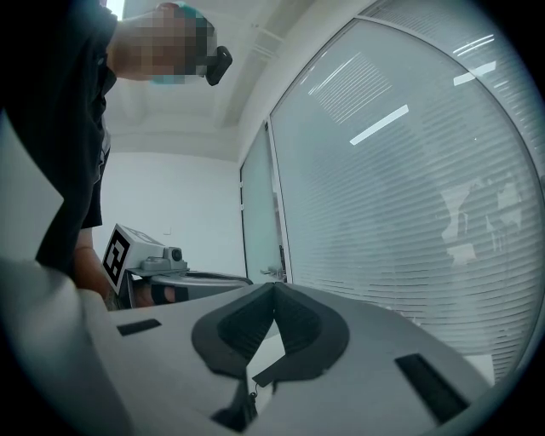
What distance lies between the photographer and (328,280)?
0.520 m

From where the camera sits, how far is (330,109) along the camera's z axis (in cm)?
49.4

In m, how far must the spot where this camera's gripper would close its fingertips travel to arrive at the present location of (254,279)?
1.300

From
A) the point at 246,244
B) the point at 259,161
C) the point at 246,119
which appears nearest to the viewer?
the point at 259,161

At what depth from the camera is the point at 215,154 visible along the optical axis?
1.771m

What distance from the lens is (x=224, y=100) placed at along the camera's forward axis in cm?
149.2

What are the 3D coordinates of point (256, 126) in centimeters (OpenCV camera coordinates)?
(-18.9, -101.7, 127.2)

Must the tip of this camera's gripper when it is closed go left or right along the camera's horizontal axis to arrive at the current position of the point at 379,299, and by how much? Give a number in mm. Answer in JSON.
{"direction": "right", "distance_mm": 371}

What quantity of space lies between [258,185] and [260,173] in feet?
0.369

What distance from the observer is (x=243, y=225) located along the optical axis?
158.2 cm

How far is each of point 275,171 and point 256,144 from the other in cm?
61.5

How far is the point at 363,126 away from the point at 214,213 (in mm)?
1623

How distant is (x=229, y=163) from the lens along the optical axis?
1815mm

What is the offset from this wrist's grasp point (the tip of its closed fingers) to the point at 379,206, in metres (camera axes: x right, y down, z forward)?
(0.358, -0.087, 0.249)

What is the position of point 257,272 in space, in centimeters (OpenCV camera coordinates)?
(-15.1, 52.9, 116.5)

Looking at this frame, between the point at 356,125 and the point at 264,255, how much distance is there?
1.020m

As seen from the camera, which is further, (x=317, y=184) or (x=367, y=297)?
(x=317, y=184)

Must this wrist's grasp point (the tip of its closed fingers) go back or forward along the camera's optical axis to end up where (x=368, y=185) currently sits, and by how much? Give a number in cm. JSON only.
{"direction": "forward", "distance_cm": 28.1}

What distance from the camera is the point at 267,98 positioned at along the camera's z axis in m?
1.064

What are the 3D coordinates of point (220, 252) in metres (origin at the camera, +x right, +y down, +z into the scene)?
(-0.637, 0.429, 1.443)

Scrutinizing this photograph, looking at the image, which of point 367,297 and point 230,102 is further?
point 230,102

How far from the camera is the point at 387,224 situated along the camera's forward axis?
33.1 cm

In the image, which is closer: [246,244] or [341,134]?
[341,134]

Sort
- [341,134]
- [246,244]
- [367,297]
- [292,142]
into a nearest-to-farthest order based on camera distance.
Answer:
1. [367,297]
2. [341,134]
3. [292,142]
4. [246,244]

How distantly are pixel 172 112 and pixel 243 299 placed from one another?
283.8 centimetres

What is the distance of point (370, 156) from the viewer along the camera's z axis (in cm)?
37.0

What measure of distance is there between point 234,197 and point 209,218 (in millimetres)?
436
